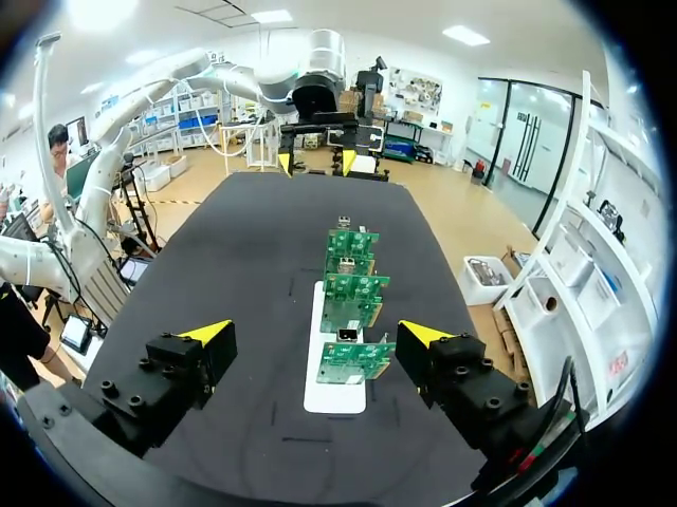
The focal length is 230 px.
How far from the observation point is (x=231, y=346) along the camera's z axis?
9.5cm

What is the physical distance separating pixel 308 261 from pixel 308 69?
382 millimetres

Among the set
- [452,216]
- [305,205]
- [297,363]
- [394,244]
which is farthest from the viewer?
[452,216]

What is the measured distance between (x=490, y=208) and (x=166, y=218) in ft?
13.213

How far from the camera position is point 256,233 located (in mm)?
505

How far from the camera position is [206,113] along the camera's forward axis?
340.1 cm

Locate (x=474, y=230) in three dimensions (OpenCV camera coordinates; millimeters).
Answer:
(1614, -164, 2014)

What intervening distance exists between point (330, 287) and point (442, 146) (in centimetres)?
469.9

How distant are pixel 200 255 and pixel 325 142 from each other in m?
3.786

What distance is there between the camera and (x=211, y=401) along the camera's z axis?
0.699 feet

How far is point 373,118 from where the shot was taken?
7.554ft

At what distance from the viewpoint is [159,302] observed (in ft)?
1.053

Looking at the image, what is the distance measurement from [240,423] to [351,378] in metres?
0.154

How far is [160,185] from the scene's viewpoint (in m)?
2.368

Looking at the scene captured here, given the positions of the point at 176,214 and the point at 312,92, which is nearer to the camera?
the point at 312,92

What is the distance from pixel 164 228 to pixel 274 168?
169.2cm

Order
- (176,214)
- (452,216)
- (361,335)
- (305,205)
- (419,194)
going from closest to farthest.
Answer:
1. (361,335)
2. (305,205)
3. (176,214)
4. (452,216)
5. (419,194)

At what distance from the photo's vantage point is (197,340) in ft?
0.227

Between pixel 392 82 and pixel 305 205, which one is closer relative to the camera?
pixel 305 205

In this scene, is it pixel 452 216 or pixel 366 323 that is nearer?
pixel 366 323

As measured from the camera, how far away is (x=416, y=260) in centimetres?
46.9

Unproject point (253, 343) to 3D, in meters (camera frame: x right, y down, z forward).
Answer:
(-0.104, 0.144, 0.295)

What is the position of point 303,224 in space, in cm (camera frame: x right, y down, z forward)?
(-5.2, -5.3, 54.5)
